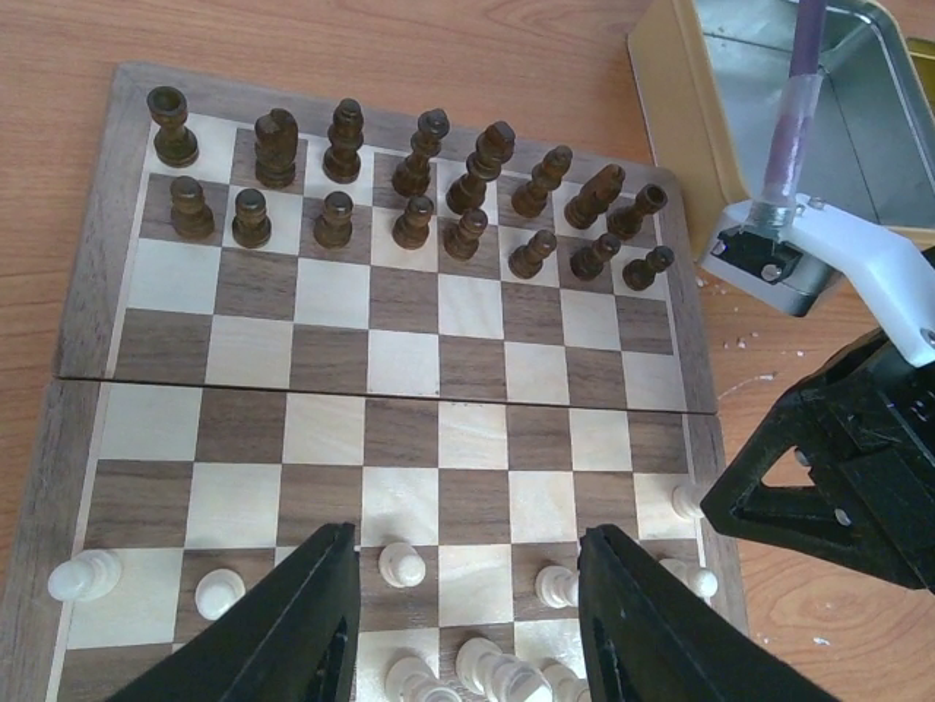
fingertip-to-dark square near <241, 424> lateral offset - 9 centimeters to the left.
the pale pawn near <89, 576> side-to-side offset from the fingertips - 12 centimeters to the left.
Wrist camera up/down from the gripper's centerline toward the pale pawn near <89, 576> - Down.
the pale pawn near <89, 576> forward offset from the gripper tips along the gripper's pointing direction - 6 centimeters.
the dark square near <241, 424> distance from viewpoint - 21 centimeters.
